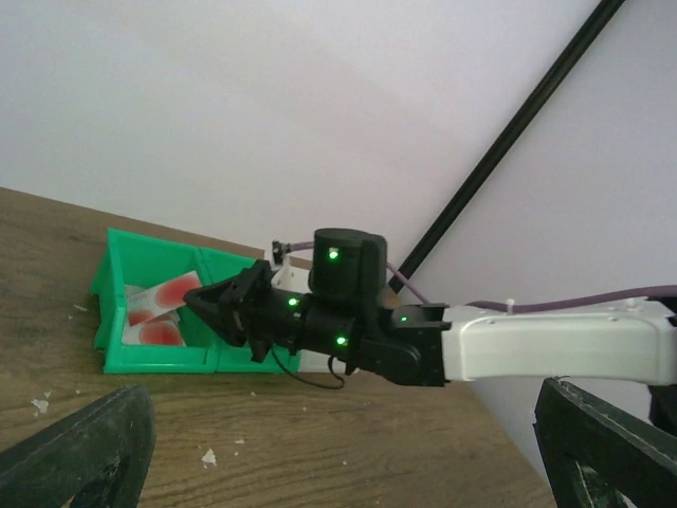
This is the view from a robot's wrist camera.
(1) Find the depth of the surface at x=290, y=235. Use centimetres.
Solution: 89.0
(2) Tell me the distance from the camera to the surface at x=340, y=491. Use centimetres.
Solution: 47.9
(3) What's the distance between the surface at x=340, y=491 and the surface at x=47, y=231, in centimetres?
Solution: 51.5
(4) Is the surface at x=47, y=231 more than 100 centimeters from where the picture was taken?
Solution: No.
